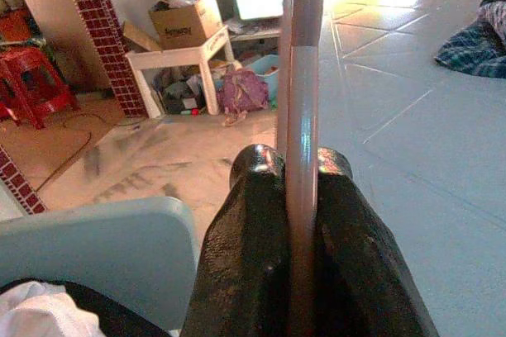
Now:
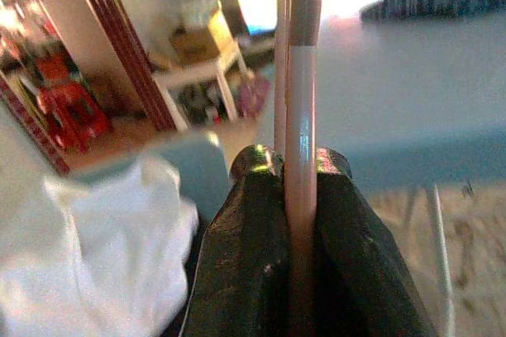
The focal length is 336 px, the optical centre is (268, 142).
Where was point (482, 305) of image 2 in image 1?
out of view
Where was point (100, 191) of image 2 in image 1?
out of view
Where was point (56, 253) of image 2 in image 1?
out of view
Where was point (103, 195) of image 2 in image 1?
out of view
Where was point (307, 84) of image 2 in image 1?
moved
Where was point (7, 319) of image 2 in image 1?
out of view
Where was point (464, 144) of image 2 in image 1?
out of view
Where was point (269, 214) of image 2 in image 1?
on the gripper
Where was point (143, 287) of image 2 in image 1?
out of view
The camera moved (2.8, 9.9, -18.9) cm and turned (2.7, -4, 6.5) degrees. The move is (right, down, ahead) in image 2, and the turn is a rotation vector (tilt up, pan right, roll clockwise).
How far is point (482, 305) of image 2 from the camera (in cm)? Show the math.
In image 1: out of view, so can't triangulate
Depth by eye ≈ 82.3 cm
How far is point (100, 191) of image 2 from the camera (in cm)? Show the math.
In image 1: out of view, so can't triangulate
Depth by eye ≈ 34.8 cm
